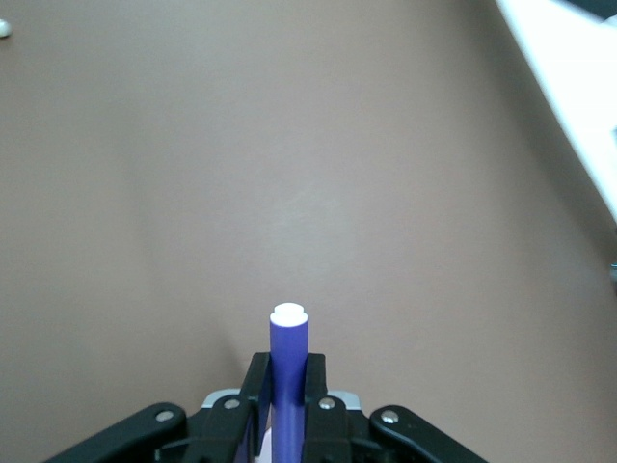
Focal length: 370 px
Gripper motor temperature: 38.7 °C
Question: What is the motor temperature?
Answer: 38.7 °C

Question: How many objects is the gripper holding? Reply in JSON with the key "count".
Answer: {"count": 1}

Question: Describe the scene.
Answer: A black gripper at the bottom of the view holds an upright purple marker-like object with a white end. Behind it is a plain, smooth grey-beige surface. A bright area shows at the upper right, and a small white object is partly visible at the left edge.

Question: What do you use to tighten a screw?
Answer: A screwdriver

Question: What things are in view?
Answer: Black gripper, purple marker-like object, plain grey-beige surface, small white object at the edge

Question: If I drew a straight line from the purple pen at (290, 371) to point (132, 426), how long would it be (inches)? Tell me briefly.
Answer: Approximately 2.6 inches.

